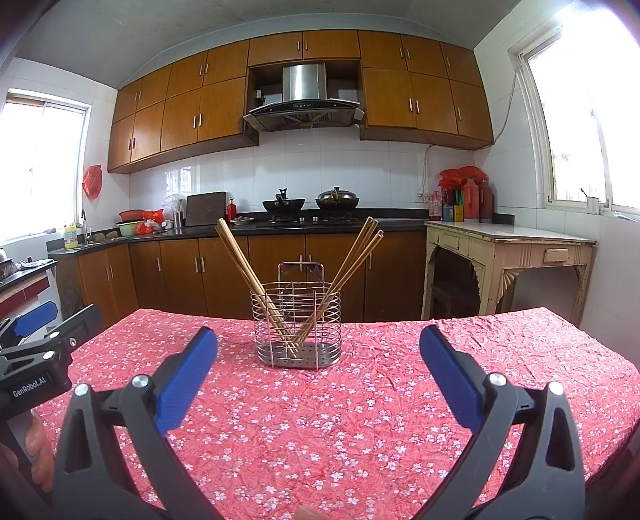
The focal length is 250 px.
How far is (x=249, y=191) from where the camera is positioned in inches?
78.12

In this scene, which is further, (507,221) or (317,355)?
(507,221)

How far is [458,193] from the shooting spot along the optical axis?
1729 mm

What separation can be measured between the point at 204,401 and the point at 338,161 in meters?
1.938

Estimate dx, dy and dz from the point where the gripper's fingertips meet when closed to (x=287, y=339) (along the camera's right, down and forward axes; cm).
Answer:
(-5.5, 9.6, 27.5)

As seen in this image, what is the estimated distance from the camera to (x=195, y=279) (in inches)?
62.36

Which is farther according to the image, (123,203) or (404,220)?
(123,203)

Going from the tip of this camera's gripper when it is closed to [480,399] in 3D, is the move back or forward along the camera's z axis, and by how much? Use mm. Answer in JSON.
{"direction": "back", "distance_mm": 71}

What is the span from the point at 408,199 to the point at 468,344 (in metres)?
1.737

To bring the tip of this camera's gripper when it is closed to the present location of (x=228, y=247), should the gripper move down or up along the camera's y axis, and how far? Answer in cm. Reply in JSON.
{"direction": "up", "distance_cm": 5.9}

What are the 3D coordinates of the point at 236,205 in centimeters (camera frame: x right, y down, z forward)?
(-71.9, -48.3, 201.3)

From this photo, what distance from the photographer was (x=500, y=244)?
0.666 metres

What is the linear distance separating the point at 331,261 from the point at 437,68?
1.773 m

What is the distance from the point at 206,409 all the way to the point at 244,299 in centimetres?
138.2

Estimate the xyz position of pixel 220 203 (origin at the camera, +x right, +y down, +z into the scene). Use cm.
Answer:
(-85.2, -49.7, 195.9)

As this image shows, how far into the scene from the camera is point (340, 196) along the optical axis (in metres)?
1.615

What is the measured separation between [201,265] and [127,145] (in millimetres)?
1490

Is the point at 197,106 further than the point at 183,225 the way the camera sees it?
No

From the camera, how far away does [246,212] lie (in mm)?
2021

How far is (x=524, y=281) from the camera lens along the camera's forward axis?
1273 mm

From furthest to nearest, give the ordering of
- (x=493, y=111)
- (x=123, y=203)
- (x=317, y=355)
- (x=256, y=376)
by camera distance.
(x=123, y=203)
(x=493, y=111)
(x=317, y=355)
(x=256, y=376)

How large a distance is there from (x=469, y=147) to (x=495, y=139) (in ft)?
1.000

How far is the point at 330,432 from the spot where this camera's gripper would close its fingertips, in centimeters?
19.9

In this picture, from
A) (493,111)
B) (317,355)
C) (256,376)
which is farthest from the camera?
(493,111)

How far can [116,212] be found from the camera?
1.883 metres

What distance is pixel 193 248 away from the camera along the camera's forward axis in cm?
153.4

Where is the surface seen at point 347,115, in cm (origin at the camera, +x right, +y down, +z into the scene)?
(21.1, -107.2, 158.2)
